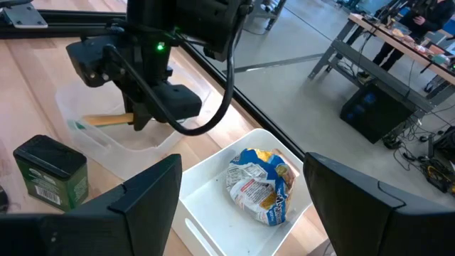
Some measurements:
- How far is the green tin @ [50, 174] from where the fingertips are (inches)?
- Roughly 8.4 in
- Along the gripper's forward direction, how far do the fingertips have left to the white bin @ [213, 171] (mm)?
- Roughly 214 mm
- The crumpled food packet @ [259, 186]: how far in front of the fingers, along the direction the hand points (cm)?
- Roughly 16.8 cm
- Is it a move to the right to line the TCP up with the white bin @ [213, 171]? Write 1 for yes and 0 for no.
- 0
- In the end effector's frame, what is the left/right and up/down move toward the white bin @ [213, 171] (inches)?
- Left: 1.2 in; down: 5.2 in
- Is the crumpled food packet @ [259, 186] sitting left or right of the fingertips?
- Right
